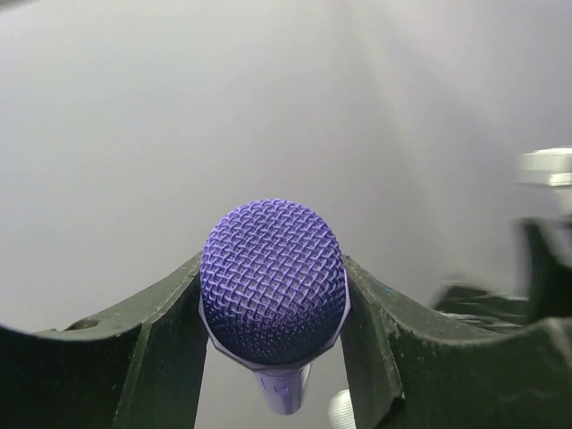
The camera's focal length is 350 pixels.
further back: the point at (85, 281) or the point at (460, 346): the point at (85, 281)
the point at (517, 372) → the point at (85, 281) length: 561 millimetres
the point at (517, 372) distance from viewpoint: 41 millimetres
